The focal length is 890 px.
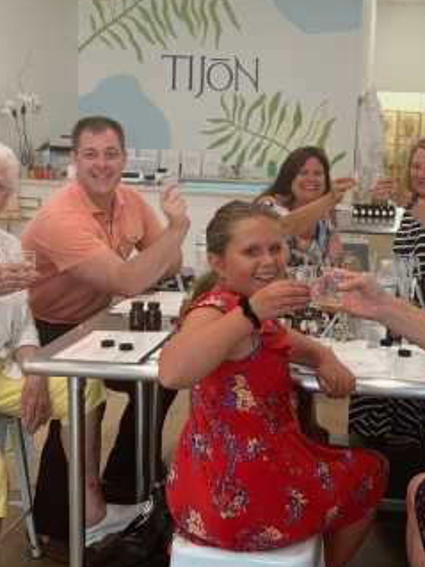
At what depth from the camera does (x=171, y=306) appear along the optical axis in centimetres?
269

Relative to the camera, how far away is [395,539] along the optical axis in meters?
2.65

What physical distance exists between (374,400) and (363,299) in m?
1.33

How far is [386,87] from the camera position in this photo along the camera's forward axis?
491 inches

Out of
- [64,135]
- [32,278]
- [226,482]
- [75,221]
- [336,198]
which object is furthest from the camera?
[64,135]

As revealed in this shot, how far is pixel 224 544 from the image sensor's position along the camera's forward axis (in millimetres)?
1803

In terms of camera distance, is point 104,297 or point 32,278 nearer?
point 32,278

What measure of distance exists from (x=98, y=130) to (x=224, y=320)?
4.51 feet

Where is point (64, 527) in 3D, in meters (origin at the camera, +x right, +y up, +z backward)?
(-0.48, -0.79, -2.99)

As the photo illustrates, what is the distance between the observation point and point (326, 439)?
117 inches

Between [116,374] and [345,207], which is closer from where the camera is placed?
[116,374]

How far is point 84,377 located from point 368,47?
309 inches

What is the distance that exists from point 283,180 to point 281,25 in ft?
16.5

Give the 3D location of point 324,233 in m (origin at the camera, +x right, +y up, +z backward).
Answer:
(0.46, 0.21, -3.66)

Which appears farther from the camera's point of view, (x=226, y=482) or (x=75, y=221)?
(x=75, y=221)

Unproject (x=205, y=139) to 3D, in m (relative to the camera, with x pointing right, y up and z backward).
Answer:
(-0.06, 1.39, -8.62)

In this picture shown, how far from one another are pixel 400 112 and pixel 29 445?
10716 mm

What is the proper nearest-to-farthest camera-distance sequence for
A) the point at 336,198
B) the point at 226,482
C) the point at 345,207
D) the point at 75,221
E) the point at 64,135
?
the point at 226,482 < the point at 75,221 < the point at 336,198 < the point at 345,207 < the point at 64,135

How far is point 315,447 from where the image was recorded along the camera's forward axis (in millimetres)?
2110

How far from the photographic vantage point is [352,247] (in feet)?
17.3

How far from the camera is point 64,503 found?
300 centimetres

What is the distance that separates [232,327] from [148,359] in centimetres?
44

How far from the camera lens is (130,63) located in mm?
8621
